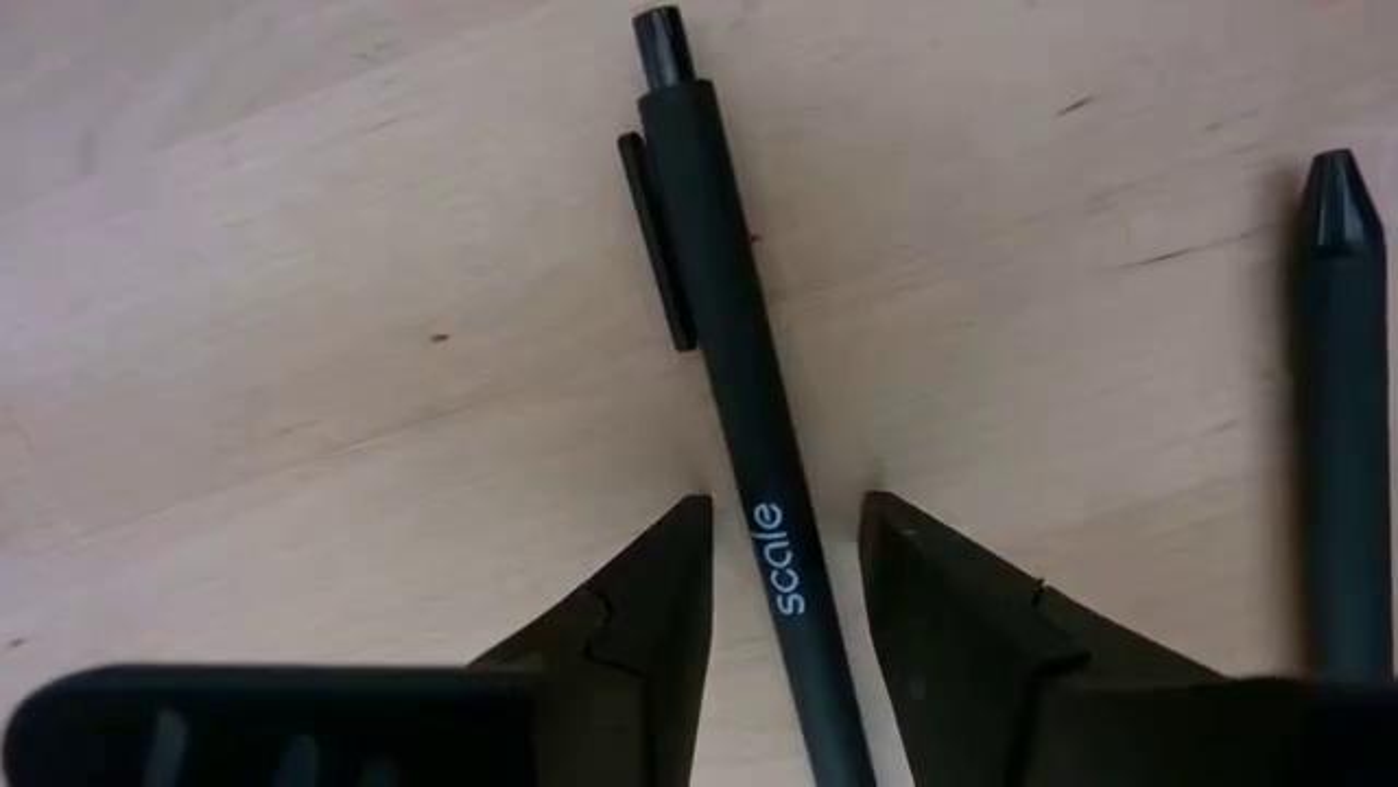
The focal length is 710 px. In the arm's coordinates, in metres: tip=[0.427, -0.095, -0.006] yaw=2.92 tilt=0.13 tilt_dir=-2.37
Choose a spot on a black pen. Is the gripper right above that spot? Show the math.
Black pen: at (732, 374)
Going straight down, the gripper lands at: (771, 523)
Offset right in the image ≈ -0.007 m
Offset up in the image ≈ 0.025 m
Image right, in the arm's axes = (cos(yaw), sin(yaw)) = (cos(2.92), sin(2.92)) = (-0.976, 0.220)
Image up, in the arm's axes = (-sin(yaw), cos(yaw)) = (-0.220, -0.976)
Move = offset right × image right + offset up × image up = -0.007 × (-0.976, 0.220) + 0.025 × (-0.220, -0.976) = (0.001, -0.026) m
New position = tip + move = (0.427, -0.095) + (0.001, -0.026) = (0.428, -0.121) m
Distance to move = √(0.001² + (-0.026)²) = 0.026 m
Lined up (within 0.02 m)? 0.026 ≥ 0.02, so no
